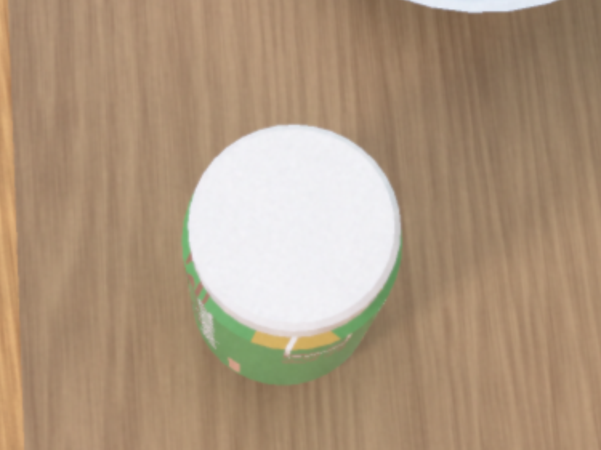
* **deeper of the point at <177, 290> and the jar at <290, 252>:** point at <177, 290>
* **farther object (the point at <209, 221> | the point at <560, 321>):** point at <560, 321>
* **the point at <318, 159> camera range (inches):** 14.8
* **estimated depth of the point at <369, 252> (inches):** 14.5
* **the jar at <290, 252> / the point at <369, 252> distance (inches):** 0.9
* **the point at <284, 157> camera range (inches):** 14.7
